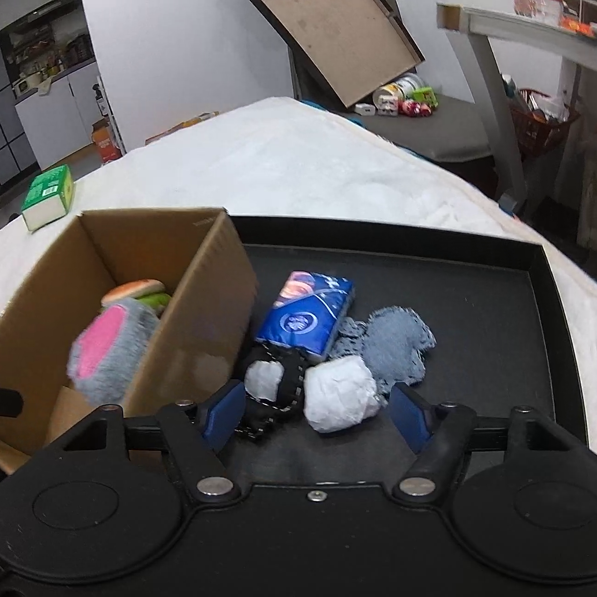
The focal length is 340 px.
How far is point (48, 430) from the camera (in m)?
0.189
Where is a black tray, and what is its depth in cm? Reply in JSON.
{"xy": [539, 300], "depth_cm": 23.0}
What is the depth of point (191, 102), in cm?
123.5
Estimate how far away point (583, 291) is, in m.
0.229
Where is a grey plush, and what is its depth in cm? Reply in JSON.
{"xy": [113, 354], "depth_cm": 15.3}
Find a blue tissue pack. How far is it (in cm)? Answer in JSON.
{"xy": [308, 314], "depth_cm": 22.5}
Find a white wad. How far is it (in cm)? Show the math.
Pixel: (341, 392)
Edge pixels: (303, 407), (375, 380)
Size in the image = sqrt((375 - 303)**2 + (407 - 380)**2) = 77 px
Real size ~ 4.2 cm
Depth = focal length * real size / size in the image = 340 * 4.2 / 77 = 18.5 cm
